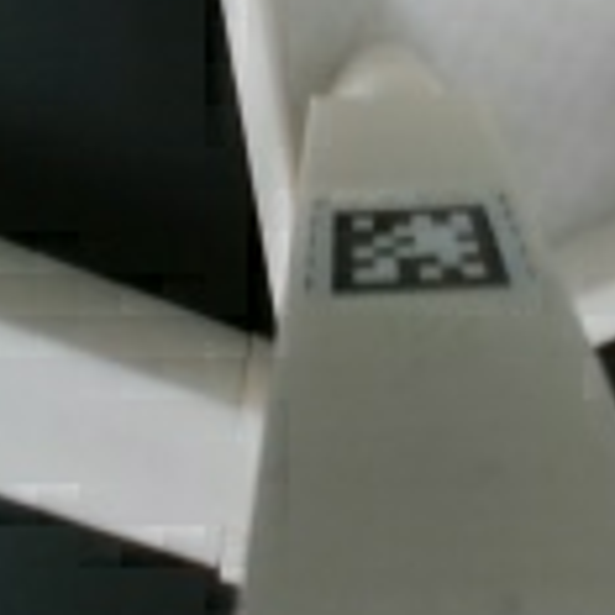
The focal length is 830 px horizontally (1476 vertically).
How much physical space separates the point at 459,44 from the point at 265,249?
51 millimetres

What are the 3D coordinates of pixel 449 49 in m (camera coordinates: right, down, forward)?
(0.032, -0.032, 0.184)

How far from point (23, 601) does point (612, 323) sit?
14.4 cm

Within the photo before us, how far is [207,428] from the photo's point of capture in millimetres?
170

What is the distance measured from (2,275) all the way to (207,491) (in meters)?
0.051

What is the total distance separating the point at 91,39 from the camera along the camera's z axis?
0.615ft

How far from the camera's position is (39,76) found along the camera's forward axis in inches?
7.44

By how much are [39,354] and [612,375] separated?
0.129 m

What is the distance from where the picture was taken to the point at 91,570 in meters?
0.206

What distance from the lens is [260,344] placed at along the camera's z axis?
0.629 feet

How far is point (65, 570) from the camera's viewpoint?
0.678 feet

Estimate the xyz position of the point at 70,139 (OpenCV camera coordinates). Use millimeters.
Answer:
(-52, -21, 191)

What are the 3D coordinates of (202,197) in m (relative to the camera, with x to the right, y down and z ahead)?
(-0.024, -0.014, 0.192)

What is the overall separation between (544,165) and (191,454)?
87mm

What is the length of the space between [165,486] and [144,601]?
0.043 meters

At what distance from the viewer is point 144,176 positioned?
19.2 cm

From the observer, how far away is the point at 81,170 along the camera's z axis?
192 mm

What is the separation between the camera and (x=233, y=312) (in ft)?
0.644
